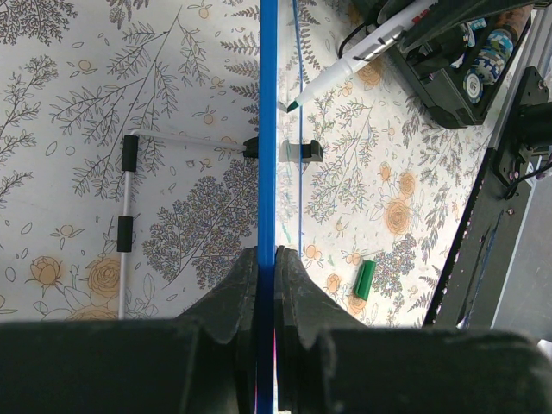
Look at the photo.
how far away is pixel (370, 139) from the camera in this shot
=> 0.407 m
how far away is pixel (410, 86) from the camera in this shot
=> 0.441 m
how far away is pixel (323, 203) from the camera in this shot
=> 0.373 m
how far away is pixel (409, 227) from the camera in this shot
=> 0.438 m
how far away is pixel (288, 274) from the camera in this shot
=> 0.109 m
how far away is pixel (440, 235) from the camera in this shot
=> 0.469 m
